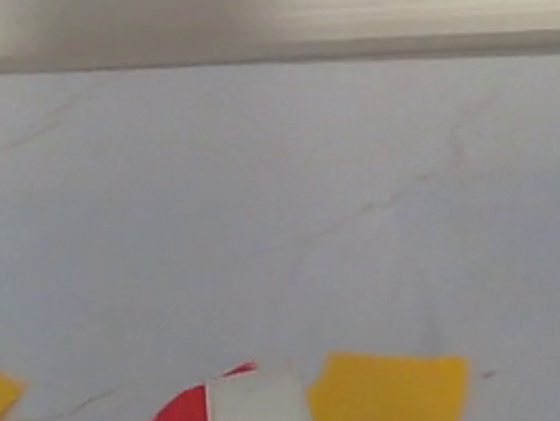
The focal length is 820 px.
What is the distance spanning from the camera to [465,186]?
0.41m

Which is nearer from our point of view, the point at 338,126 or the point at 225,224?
the point at 225,224

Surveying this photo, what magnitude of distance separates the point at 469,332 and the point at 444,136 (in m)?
0.13

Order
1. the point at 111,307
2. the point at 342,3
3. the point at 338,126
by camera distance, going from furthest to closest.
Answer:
the point at 342,3 > the point at 338,126 > the point at 111,307

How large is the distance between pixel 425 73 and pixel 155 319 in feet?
0.73

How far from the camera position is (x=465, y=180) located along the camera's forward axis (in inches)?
16.47

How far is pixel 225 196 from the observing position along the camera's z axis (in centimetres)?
41.4

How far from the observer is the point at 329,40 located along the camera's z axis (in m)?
0.51

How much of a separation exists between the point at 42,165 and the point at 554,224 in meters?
0.26

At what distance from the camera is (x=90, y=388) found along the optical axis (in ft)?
1.11

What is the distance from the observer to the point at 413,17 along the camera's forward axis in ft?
1.65

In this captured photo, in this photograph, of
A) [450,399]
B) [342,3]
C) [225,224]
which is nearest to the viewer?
[450,399]

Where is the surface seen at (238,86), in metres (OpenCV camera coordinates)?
(-0.023, -0.070, 0.475)

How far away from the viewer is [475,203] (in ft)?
1.33

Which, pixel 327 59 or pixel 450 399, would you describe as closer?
pixel 450 399

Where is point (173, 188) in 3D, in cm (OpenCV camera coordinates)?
(-5.3, -1.1, 41.8)

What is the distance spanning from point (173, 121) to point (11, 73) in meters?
0.11

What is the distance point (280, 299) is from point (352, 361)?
0.152 ft

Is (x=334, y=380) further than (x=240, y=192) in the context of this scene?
No

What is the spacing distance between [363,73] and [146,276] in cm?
18.5

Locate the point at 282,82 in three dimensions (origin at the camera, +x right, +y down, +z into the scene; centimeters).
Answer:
(0.2, -7.3, 47.6)

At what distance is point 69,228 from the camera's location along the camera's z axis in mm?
402

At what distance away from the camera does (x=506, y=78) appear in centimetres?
47.5
